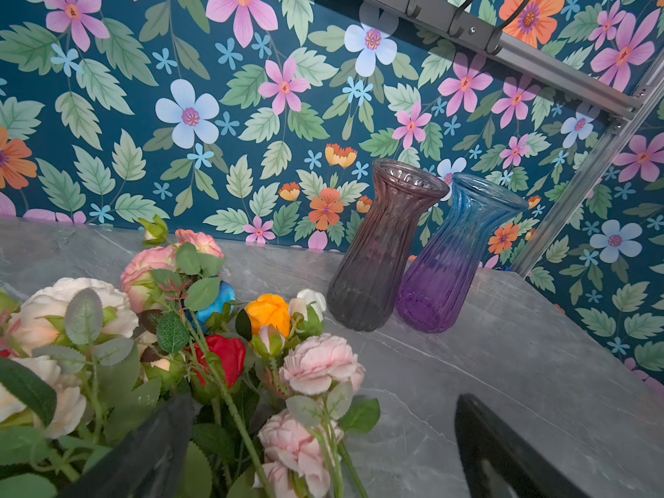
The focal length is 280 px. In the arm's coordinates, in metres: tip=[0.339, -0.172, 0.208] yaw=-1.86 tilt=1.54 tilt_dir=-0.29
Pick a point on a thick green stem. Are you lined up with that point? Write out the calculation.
Thick green stem: pixel (354, 474)
Spot straight below the gripper: below the picture
Offset right in the picture: about 0.081 m
Offset up in the picture: about 0.073 m
Picture right, in the arm's axes = (cos(yaw), sin(yaw)) = (cos(-1.86), sin(-1.86)) = (-0.285, -0.958)
Picture up, in the arm's axes = (-sin(yaw), cos(yaw)) = (0.958, -0.285)
Move = offset right * picture right + offset up * picture up = 0.081 * (-0.285, -0.958) + 0.073 * (0.958, -0.285) = (0.047, -0.098) m
New position = tip + move = (0.339, -0.172) + (0.047, -0.098) = (0.386, -0.270) m
Distance to move = sqrt(0.047^2 + (-0.098)^2) = 0.109 m
Lined up (within 0.02 m)? 0.109 >= 0.02, so no
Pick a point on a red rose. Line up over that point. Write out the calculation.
Red rose: pixel (230, 348)
Spot straight below the gripper: below the picture
Offset right in the picture: about -0.056 m
Offset up in the picture: about 0.138 m
Picture right, in the arm's axes = (cos(yaw), sin(yaw)) = (cos(-1.86), sin(-1.86)) = (-0.285, -0.958)
Picture up, in the arm's axes = (-sin(yaw), cos(yaw)) = (0.958, -0.285)
Move = offset right * picture right + offset up * picture up = -0.056 * (-0.285, -0.958) + 0.138 * (0.958, -0.285) = (0.148, 0.014) m
New position = tip + move = (0.339, -0.172) + (0.148, 0.014) = (0.487, -0.158) m
Distance to move = sqrt(0.148^2 + 0.014^2) = 0.149 m
Lined up before moving (within 0.02 m)? 0.149 >= 0.02, so no
